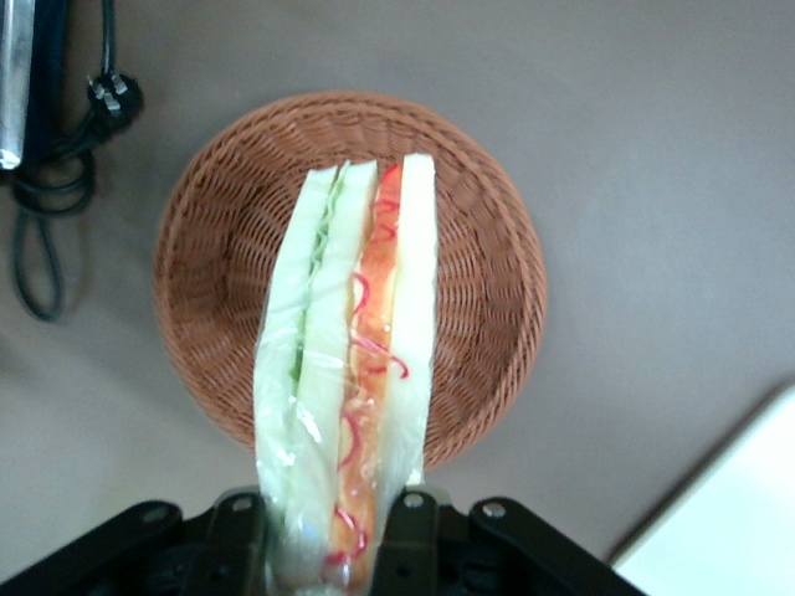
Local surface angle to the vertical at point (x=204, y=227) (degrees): 29°
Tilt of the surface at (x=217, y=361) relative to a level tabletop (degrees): 56°
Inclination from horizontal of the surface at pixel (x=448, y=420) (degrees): 62°
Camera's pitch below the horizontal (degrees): 76°
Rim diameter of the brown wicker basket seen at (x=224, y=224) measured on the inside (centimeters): 27 centimeters
